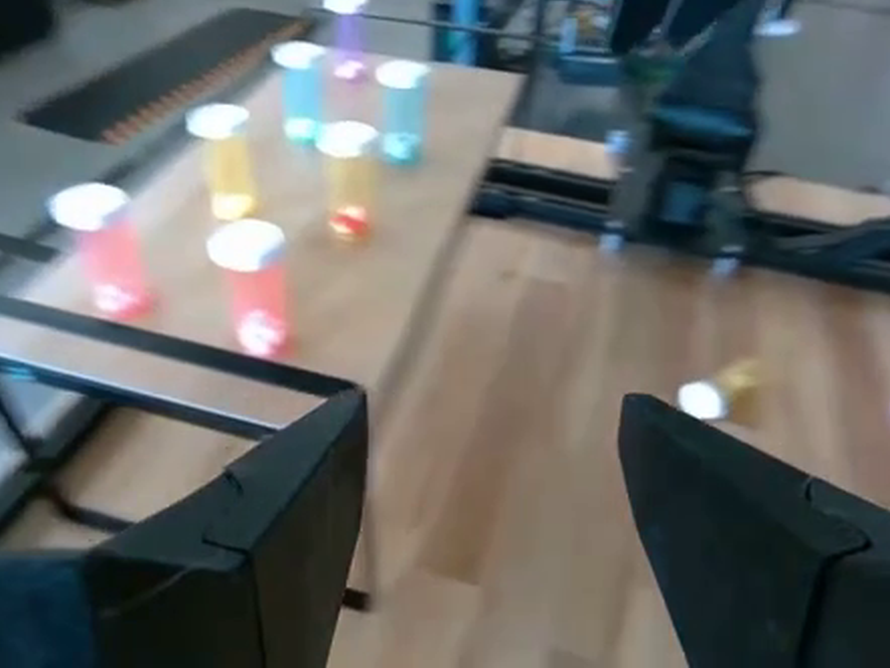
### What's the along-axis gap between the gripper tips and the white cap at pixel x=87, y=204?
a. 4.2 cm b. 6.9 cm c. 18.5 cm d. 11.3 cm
c. 18.5 cm

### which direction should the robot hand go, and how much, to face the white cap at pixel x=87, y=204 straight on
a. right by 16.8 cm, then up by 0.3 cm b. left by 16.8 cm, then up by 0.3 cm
b. left by 16.8 cm, then up by 0.3 cm

